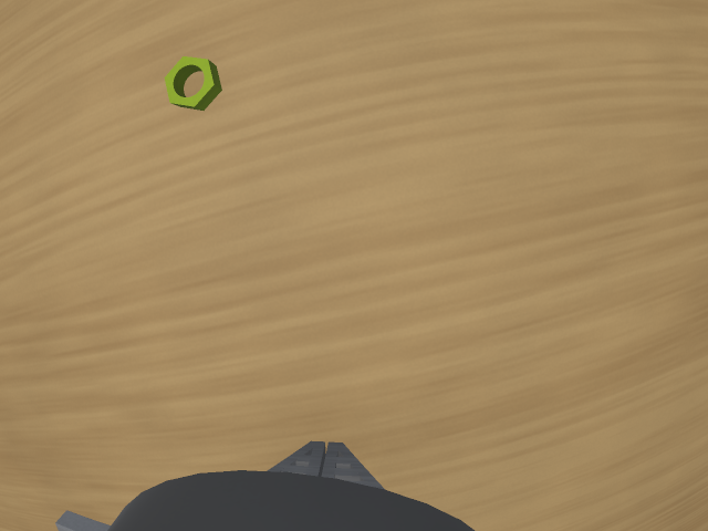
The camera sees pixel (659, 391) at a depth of 0.113 m.
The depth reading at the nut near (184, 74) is 0.093 m.
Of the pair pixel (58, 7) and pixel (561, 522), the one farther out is pixel (561, 522).
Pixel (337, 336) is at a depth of 0.110 m.
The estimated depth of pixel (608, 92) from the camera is 0.094 m.
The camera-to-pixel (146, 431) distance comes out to 0.118 m.
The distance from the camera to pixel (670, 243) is 0.103 m.
